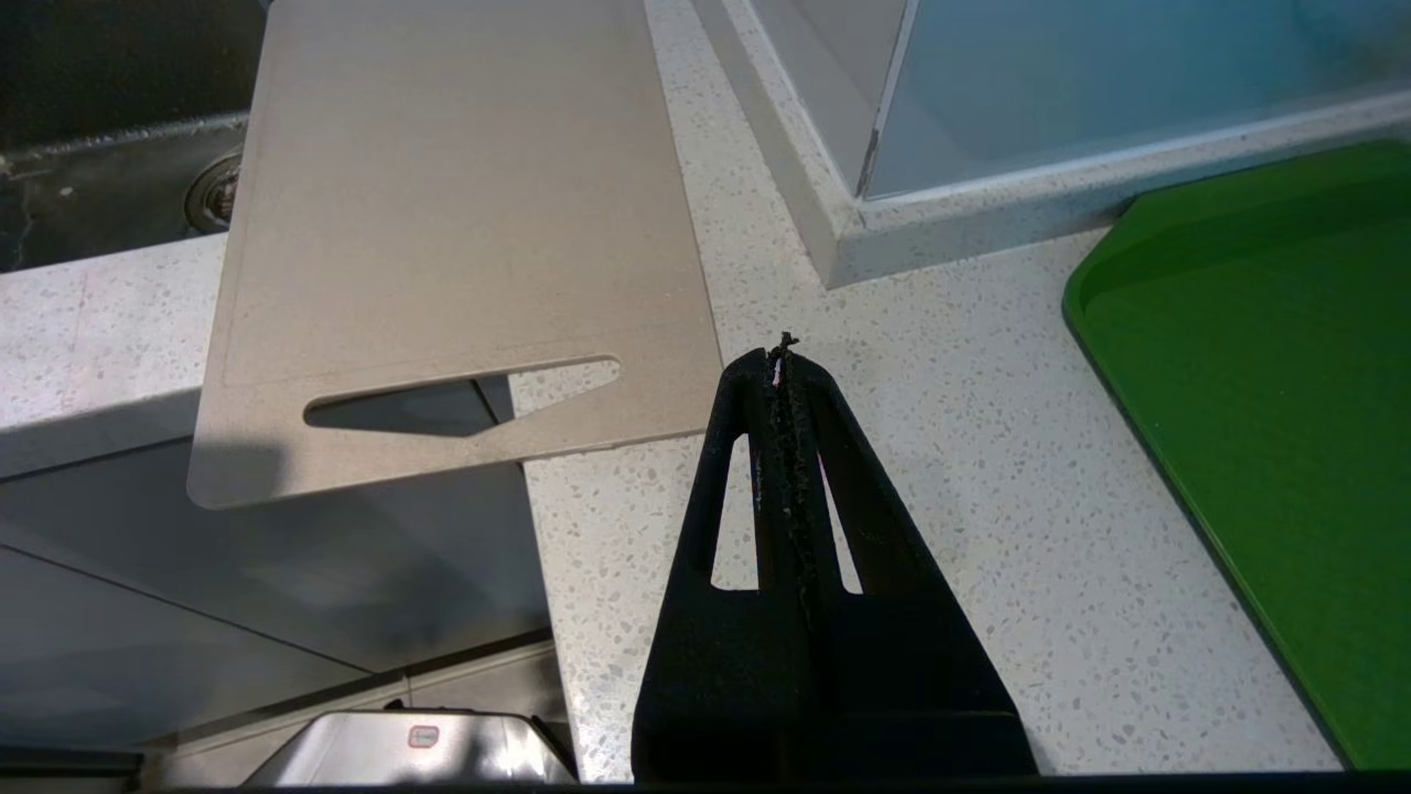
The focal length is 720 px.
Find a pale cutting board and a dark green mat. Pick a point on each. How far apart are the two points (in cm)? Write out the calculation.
Pale cutting board: pixel (456, 231), depth: about 39.3 cm
Dark green mat: pixel (1269, 387), depth: about 35.8 cm
Difference in the image plane: about 43.1 cm
Depth difference = 39.3 - 35.8 = 3.5 cm
Total distance = sqrt(difference in the image plane^2 + depth difference^2) = sqrt(43.1^2 + 3.5^2) = 43.2 cm
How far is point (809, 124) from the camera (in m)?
0.370
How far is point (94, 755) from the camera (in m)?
0.879
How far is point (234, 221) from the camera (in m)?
0.395
